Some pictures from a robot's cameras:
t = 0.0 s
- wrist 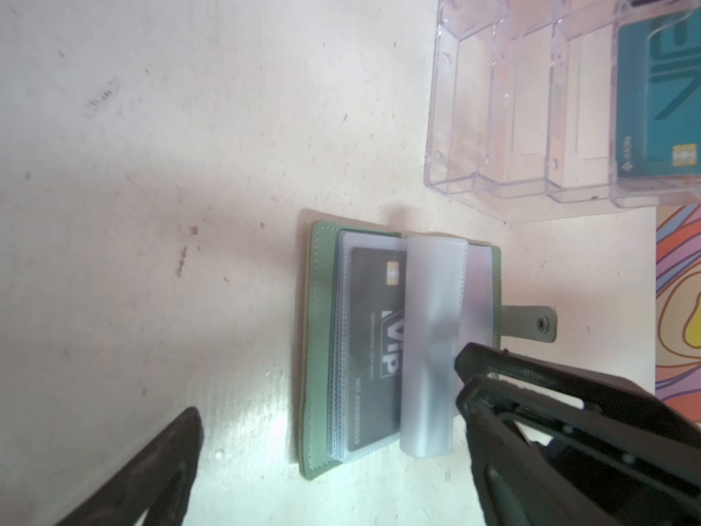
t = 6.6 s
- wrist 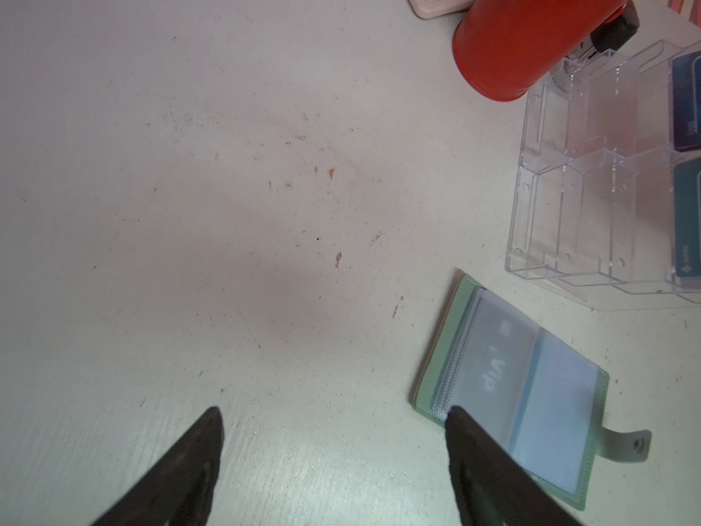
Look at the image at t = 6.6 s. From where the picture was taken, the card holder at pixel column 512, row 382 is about 24.2 cm away.
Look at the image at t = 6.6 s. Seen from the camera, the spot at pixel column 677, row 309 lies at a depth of 31.4 cm.
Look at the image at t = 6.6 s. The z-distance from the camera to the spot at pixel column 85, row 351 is 16.3 cm.
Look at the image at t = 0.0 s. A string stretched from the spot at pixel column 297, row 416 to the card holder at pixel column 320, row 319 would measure 4.1 cm.
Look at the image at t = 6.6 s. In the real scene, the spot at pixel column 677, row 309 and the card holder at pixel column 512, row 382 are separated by 21.7 cm, point to point.
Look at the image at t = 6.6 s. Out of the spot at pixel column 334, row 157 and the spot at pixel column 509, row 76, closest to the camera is the spot at pixel column 334, row 157.
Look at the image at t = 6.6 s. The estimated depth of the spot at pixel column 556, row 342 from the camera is 26.4 cm.
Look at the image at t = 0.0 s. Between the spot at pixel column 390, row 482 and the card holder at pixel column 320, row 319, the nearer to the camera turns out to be the card holder at pixel column 320, row 319.
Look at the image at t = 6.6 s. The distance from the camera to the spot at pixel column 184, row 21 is 21.6 cm.
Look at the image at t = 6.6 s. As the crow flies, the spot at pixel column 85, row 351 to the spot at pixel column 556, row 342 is 34.6 cm.
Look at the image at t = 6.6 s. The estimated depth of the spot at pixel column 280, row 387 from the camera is 19.1 cm.
